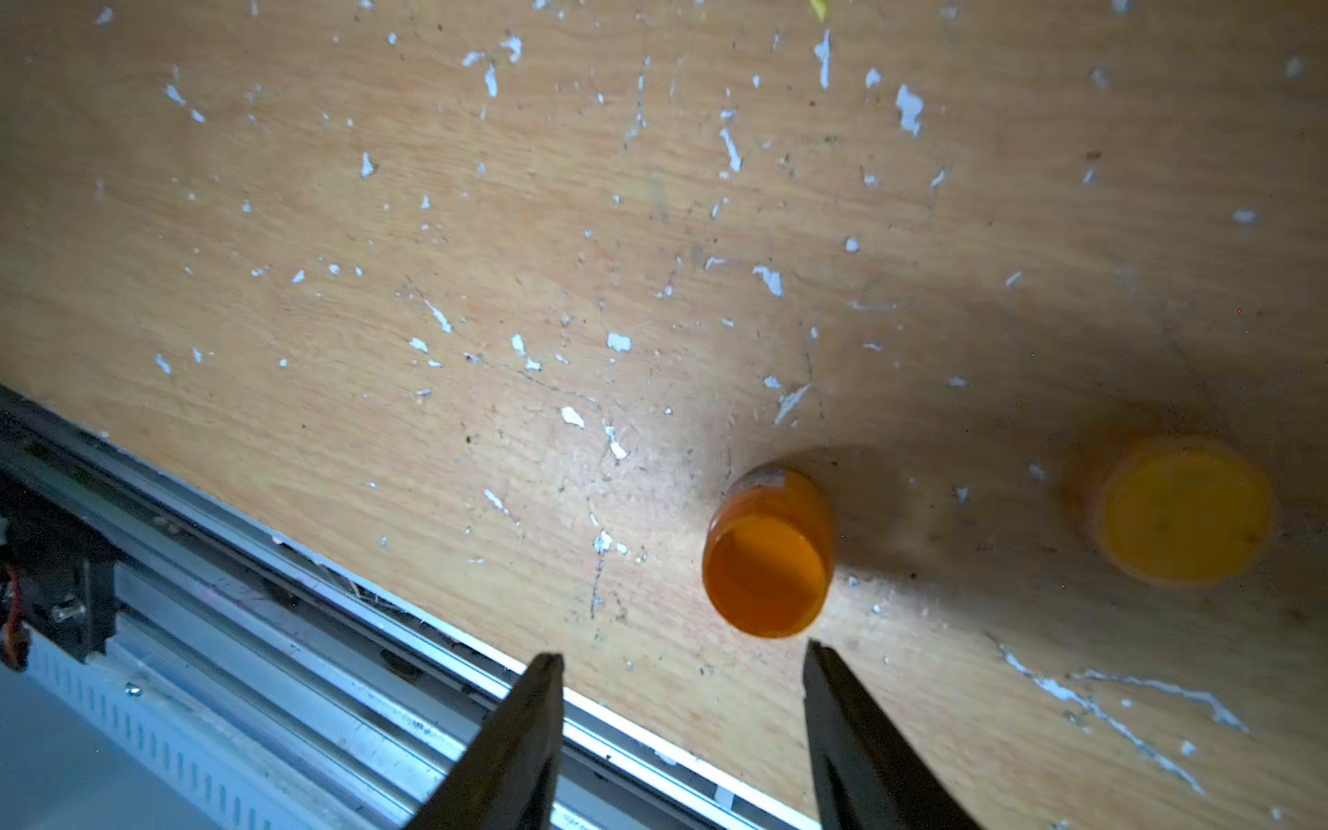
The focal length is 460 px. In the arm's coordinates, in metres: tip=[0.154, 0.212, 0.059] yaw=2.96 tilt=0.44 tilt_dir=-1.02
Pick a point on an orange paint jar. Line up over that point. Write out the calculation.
Orange paint jar: at (766, 568)
Spot straight below the gripper: (702, 613)
Error right in the image ≈ 0.016 m
Error up in the image ≈ 0.013 m
Image right, in the arm's axes = (cos(yaw), sin(yaw)) = (cos(2.96), sin(2.96)) = (-0.984, 0.181)
Image up, in the arm's axes = (-sin(yaw), cos(yaw)) = (-0.181, -0.984)
Move = error right * image right + error up * image up = 0.016 * (-0.984, 0.181) + 0.013 * (-0.181, -0.984) = (-0.018, -0.010) m
Goal = tip + move = (0.154, 0.212) + (-0.018, -0.010) = (0.136, 0.202) m
Distance to move = sqrt((-0.018)^2 + (-0.010)^2) = 0.021 m
Already lined up (within 0.02 m)? 0.021 >= 0.02, so no
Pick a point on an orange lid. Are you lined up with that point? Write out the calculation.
Orange lid: at (1179, 519)
Spot straight below the gripper: (702, 613)
Error right in the image ≈ 0.104 m
Error up in the image ≈ 0.028 m
Image right, in the arm's axes = (cos(yaw), sin(yaw)) = (cos(2.96), sin(2.96)) = (-0.984, 0.181)
Image up, in the arm's axes = (-sin(yaw), cos(yaw)) = (-0.181, -0.984)
Move = error right * image right + error up * image up = 0.104 * (-0.984, 0.181) + 0.028 * (-0.181, -0.984) = (-0.107, -0.009) m
Goal = tip + move = (0.154, 0.212) + (-0.107, -0.009) = (0.047, 0.203) m
Distance to move = sqrt((-0.107)^2 + (-0.009)^2) = 0.107 m
Lined up (within 0.02 m)? 0.107 >= 0.02, so no
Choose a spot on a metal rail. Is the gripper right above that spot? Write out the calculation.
Metal rail: at (288, 610)
Spot straight below the gripper: (702, 613)
Error right in the image ≈ -0.219 m
Error up in the image ≈ -0.060 m
Image right, in the arm's axes = (cos(yaw), sin(yaw)) = (cos(2.96), sin(2.96)) = (-0.984, 0.181)
Image up, in the arm's axes = (-sin(yaw), cos(yaw)) = (-0.181, -0.984)
Move = error right * image right + error up * image up = -0.219 * (-0.984, 0.181) + (-0.060) * (-0.181, -0.984) = (0.226, 0.019) m
Goal = tip + move = (0.154, 0.212) + (0.226, 0.019) = (0.380, 0.231) m
Distance to move = sqrt(0.226^2 + 0.019^2) = 0.227 m
Lined up (within 0.02 m)? 0.227 >= 0.02, so no
